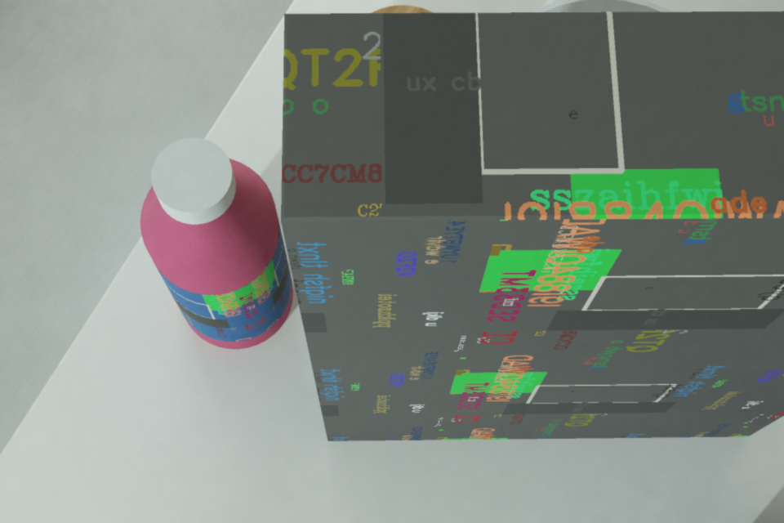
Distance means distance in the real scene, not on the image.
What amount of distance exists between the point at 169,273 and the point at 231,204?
0.145 ft

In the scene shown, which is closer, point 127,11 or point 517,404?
point 517,404

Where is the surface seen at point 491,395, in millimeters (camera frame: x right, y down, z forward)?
(39, 53, 481)

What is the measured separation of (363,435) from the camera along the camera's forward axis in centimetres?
56.4

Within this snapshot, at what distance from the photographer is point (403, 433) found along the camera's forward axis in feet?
1.834

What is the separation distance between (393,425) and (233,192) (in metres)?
0.141

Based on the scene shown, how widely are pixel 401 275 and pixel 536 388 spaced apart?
6.19 inches

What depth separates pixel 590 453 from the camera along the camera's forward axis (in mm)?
577

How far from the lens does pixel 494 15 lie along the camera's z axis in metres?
0.303

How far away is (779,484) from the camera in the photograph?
57.4 cm

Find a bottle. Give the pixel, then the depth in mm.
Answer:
(217, 244), 472 mm

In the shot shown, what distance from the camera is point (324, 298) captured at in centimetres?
34.8

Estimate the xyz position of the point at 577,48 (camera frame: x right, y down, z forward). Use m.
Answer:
(0.046, -0.053, 0.300)

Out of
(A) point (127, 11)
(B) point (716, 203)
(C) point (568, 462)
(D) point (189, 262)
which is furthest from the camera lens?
(A) point (127, 11)

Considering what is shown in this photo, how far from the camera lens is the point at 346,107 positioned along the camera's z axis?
11.59 inches

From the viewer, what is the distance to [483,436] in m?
0.570

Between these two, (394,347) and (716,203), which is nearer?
(716,203)

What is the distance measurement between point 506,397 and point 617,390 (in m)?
0.044
